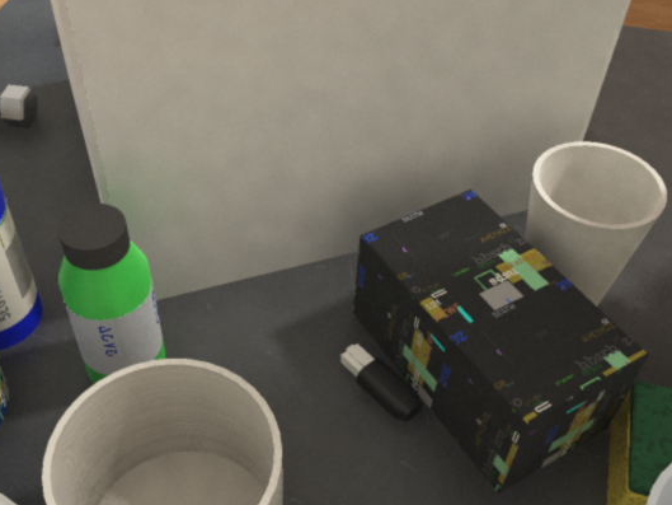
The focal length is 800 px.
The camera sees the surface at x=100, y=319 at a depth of 37.0 centimetres.
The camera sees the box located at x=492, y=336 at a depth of 36.8 centimetres.
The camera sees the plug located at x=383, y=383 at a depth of 40.8 centimetres.
